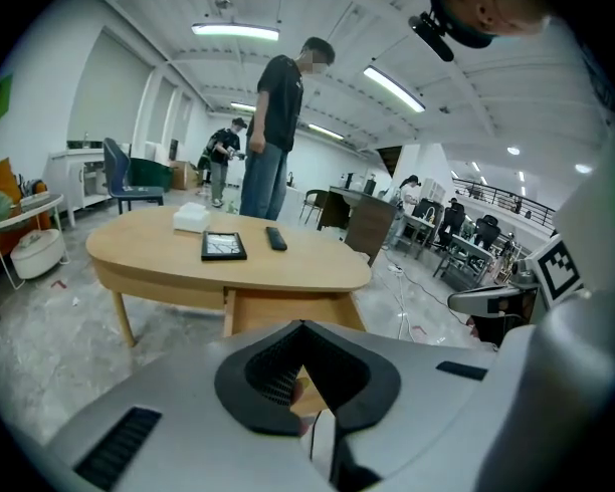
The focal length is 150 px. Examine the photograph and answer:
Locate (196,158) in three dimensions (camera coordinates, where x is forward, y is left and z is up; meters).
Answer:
(3.905, 3.673, 2.953)

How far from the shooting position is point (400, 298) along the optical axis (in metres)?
1.260

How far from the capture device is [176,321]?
1.662ft

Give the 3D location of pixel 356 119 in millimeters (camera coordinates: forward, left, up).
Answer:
(3403, -1389, 3499)

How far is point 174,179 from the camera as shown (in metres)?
2.633

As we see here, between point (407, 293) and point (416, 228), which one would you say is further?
point (416, 228)

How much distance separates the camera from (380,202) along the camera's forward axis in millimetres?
1305

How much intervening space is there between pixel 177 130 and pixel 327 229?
471.5cm

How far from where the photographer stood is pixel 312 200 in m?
2.875

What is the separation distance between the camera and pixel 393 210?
137.1cm

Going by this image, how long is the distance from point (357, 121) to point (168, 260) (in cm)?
511.6

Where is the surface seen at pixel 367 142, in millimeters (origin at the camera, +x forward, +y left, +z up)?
(4247, -1994, 3411)

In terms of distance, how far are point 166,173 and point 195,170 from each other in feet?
4.880

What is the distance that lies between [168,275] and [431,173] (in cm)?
523.8

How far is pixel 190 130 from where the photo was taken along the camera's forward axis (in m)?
3.087

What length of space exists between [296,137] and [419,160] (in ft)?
12.119

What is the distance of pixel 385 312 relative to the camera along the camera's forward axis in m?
1.024

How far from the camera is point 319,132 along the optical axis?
436.7 cm

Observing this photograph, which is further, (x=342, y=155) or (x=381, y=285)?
(x=342, y=155)

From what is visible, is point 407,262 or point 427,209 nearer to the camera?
point 407,262

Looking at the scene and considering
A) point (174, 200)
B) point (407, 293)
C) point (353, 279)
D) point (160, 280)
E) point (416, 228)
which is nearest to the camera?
point (160, 280)

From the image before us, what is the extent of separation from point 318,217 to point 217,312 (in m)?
2.996

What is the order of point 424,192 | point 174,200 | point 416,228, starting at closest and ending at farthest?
point 174,200 < point 416,228 < point 424,192
